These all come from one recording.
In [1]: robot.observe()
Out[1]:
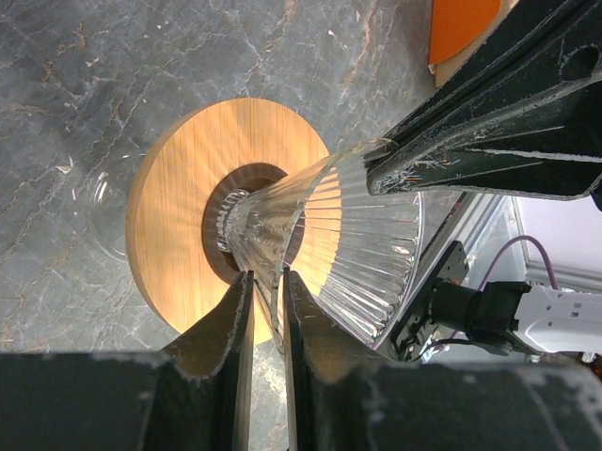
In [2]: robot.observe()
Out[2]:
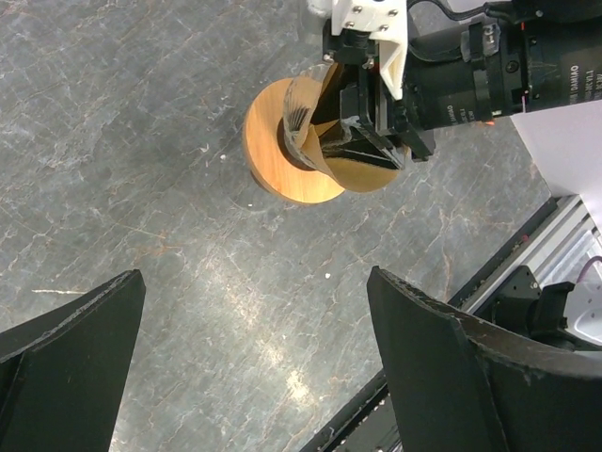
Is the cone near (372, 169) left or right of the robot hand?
right
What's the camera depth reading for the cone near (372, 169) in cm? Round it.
29
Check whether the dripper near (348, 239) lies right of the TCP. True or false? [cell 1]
True
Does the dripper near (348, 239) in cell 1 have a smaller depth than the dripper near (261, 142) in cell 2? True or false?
True
